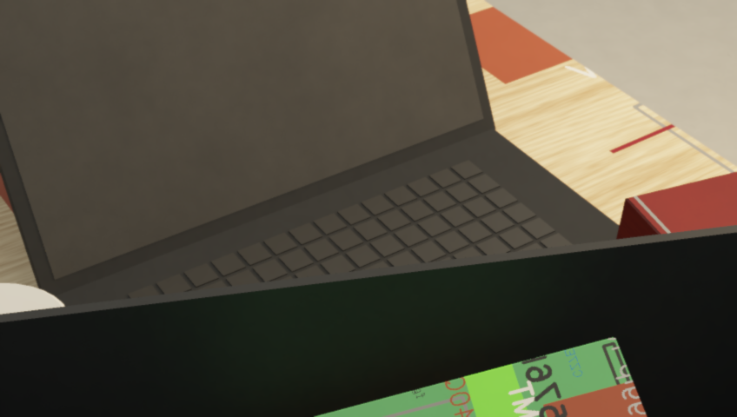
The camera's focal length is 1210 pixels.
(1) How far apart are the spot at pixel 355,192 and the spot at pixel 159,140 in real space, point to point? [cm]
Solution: 14.2 centimeters.
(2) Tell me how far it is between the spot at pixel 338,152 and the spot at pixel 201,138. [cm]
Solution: 10.1 centimeters.
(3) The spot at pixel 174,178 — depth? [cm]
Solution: 76.0 centimeters.
